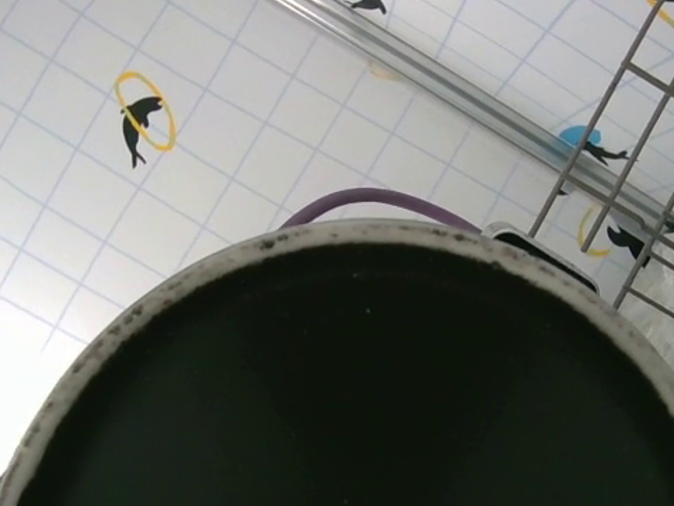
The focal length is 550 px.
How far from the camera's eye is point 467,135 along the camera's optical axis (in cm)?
74.7

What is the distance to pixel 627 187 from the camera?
2.352 ft

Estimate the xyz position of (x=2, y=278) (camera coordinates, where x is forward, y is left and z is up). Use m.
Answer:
(0.724, 0.437, -0.033)

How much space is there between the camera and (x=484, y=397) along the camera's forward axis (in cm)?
8.2

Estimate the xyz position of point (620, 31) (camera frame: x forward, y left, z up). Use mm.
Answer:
(479, -249, 194)

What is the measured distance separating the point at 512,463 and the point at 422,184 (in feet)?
2.235

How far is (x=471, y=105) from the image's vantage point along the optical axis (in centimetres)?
71.9

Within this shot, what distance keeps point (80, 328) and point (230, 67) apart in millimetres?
396

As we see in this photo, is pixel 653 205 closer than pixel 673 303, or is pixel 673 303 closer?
pixel 673 303

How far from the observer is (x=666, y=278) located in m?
0.628

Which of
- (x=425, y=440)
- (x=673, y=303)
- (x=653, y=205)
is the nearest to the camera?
(x=425, y=440)

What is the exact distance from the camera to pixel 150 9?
2.431 ft

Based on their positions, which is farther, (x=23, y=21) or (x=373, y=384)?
(x=23, y=21)

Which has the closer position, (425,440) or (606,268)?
(425,440)

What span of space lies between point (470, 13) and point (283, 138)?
282 millimetres

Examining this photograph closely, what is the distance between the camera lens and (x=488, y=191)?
745 millimetres

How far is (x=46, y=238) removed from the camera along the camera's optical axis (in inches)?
28.63

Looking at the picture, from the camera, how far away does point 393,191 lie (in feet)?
2.391

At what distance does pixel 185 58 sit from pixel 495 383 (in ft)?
2.456

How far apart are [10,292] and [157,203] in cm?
22.3

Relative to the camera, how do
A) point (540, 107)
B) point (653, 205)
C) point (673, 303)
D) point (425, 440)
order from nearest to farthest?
point (425, 440) < point (673, 303) < point (540, 107) < point (653, 205)

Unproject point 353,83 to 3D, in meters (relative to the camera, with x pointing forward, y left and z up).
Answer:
(0.746, -0.023, 0.226)

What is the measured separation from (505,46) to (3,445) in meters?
0.791
